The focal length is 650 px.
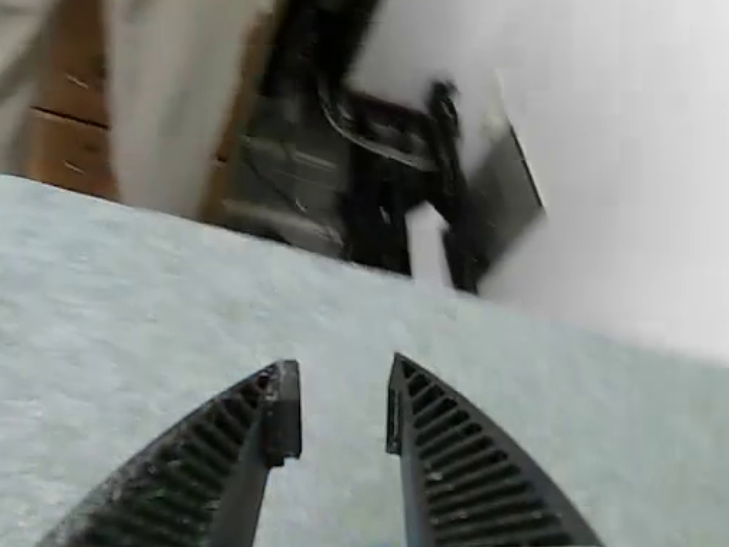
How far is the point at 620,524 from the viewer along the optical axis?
1.536 ft

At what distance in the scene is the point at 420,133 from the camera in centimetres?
147.5

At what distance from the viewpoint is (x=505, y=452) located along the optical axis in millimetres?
100

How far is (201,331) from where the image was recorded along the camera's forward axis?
453 mm

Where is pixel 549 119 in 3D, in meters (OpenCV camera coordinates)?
(0.303, -0.254, 1.101)

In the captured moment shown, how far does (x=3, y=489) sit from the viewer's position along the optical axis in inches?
13.74

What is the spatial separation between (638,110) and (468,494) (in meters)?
0.94

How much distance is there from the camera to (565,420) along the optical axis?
0.51 meters

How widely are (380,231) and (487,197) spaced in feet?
0.72

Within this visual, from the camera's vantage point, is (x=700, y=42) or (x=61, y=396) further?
(x=700, y=42)

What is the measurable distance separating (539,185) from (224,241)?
733mm

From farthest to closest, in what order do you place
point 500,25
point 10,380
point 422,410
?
point 500,25
point 10,380
point 422,410

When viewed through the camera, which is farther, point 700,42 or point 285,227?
point 285,227

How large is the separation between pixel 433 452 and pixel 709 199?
2.725 ft

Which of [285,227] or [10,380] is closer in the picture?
[10,380]

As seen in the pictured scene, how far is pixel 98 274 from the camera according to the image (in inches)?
17.85

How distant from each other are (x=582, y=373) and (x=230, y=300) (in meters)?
0.29

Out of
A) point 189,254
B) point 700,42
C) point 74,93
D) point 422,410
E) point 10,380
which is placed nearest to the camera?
point 422,410

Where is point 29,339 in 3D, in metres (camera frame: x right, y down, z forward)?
(-0.213, 0.042, 0.408)

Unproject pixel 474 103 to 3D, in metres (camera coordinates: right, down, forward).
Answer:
(0.216, -0.336, 1.311)

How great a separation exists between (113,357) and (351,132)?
1.10m

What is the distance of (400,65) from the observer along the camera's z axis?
143.2 centimetres

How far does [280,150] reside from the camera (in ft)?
4.81
